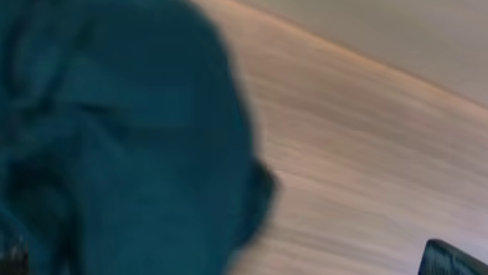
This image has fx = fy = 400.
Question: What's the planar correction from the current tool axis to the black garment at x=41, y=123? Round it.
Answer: left: 12 centimetres / down: 5 centimetres

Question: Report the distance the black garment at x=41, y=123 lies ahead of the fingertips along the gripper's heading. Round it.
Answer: 17 centimetres

